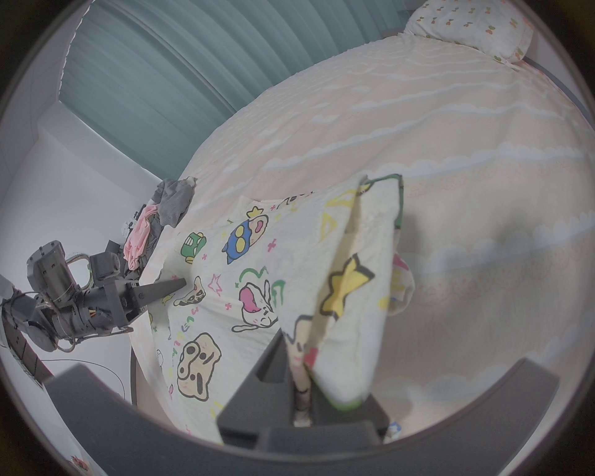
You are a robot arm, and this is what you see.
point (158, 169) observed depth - 65.5 in
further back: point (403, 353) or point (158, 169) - point (158, 169)
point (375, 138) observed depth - 5.6 in
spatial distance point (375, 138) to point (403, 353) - 7.4 in
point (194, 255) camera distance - 7.0 in
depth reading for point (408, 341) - 2.6 in
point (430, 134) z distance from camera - 4.2 in
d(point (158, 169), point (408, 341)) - 107.4 in
